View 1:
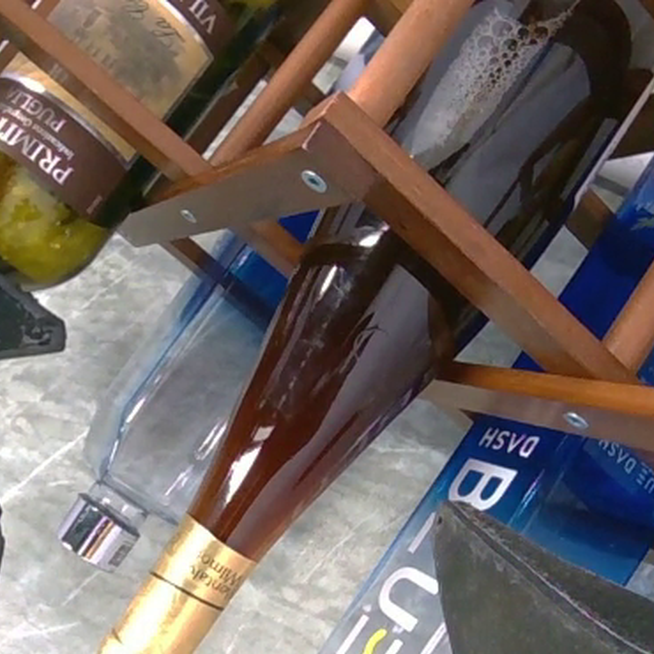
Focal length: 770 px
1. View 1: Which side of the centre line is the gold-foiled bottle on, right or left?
right
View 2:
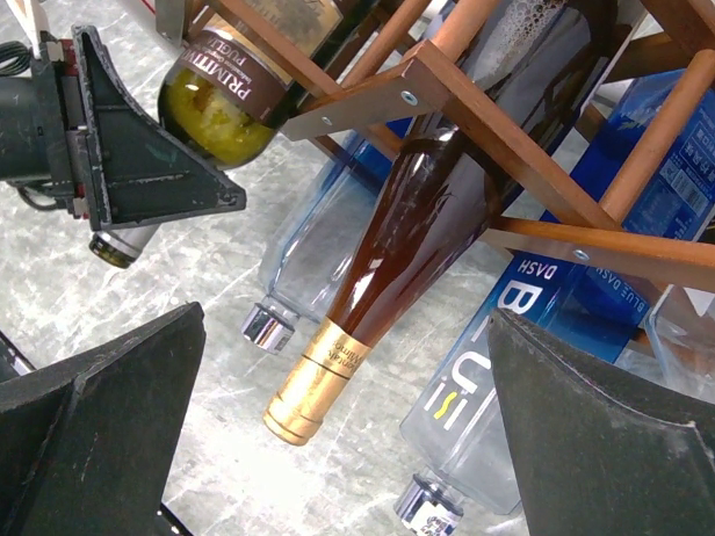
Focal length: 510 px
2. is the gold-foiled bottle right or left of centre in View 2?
right
